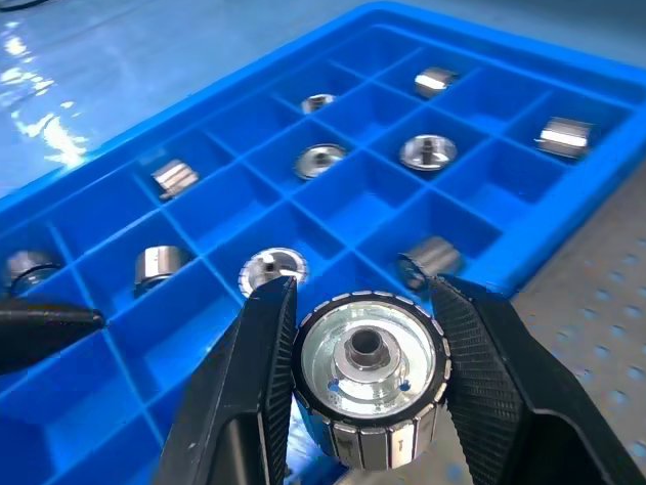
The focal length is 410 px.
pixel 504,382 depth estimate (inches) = 2.6
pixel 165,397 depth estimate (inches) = 6.4
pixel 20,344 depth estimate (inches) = 4.3
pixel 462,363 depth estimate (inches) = 3.3
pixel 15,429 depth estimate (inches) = 6.9
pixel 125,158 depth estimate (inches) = 9.6
